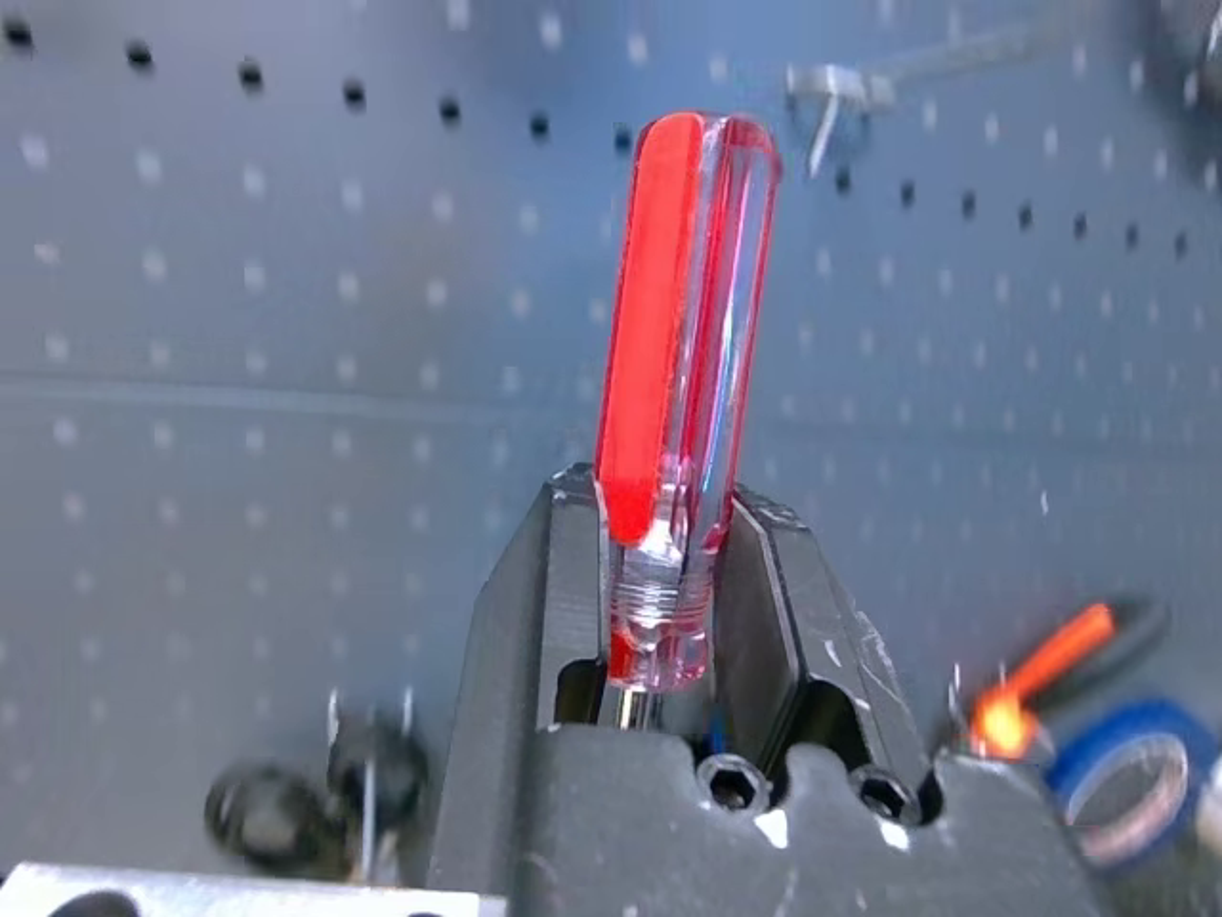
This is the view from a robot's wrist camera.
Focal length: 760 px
The width across the red-handled screwdriver near (669, 384) works out to 0.02 meters.
The camera's distance to the red-handled screwdriver near (669, 384) comes out to 0.11 meters.
The physical length of the red-handled screwdriver near (669, 384) comes to roughly 0.09 meters.
